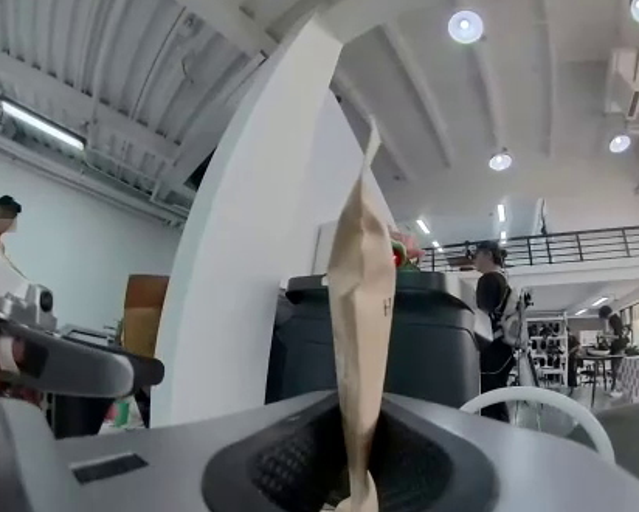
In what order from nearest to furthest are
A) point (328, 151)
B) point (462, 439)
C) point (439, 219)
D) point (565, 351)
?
point (462, 439)
point (328, 151)
point (565, 351)
point (439, 219)

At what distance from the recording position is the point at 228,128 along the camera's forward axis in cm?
77.2

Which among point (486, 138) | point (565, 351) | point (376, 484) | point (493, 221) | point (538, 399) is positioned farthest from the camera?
point (493, 221)

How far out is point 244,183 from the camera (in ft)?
1.986

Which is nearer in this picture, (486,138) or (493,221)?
(486,138)

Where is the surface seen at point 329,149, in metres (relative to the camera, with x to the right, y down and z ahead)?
(0.093, -1.244, 2.651)

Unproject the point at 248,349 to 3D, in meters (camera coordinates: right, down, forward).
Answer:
(-0.180, 0.229, 0.556)

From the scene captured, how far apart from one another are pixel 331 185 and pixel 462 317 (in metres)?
2.293

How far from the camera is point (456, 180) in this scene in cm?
532.2

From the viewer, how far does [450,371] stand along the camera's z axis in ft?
1.298

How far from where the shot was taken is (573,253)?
10.680 feet

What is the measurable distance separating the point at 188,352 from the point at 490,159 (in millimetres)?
6180

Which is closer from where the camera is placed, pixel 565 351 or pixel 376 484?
pixel 376 484

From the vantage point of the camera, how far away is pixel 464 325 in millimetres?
433

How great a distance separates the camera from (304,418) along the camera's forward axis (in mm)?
77

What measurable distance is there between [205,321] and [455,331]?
54.2 cm

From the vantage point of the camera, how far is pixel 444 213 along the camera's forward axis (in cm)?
559.8

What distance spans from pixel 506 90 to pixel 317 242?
476.8 centimetres

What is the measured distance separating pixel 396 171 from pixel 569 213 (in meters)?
4.555

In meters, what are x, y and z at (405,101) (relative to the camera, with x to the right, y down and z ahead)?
(1.698, -3.324, 4.313)

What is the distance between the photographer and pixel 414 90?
4034 mm

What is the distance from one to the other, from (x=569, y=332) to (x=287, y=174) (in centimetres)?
593.8

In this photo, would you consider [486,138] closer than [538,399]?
No
